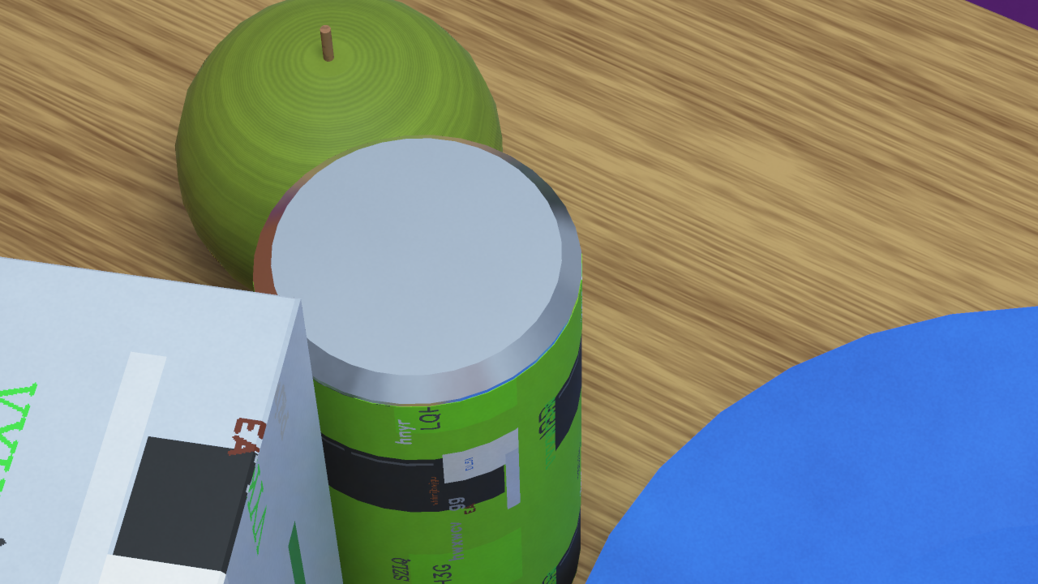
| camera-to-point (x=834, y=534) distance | 616 millimetres. |
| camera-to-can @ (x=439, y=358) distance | 510 millimetres. |
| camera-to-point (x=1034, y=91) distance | 702 millimetres. |
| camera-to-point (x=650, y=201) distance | 683 millimetres. |
